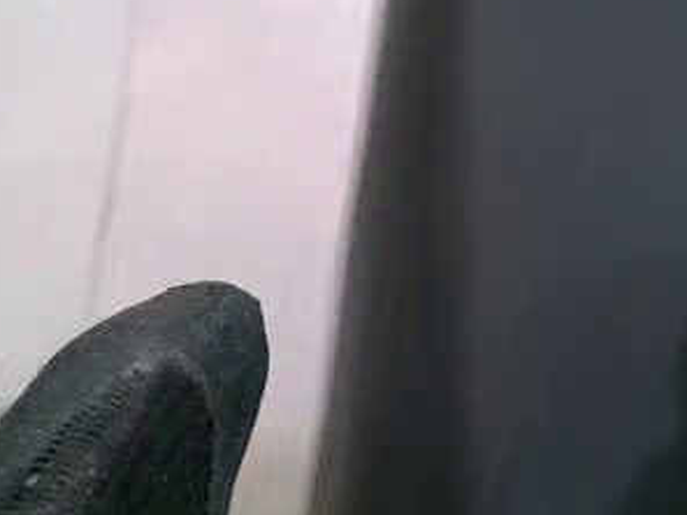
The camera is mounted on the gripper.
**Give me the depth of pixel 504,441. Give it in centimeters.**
Roughly 12.3 centimeters.

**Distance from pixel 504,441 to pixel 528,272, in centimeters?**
Close to 2.5 centimeters.

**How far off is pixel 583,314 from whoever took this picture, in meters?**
Approximately 0.130 meters.

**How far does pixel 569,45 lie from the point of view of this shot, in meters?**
About 0.148 meters from the camera.

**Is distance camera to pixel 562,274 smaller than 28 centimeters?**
yes

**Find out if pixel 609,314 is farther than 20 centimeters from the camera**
no

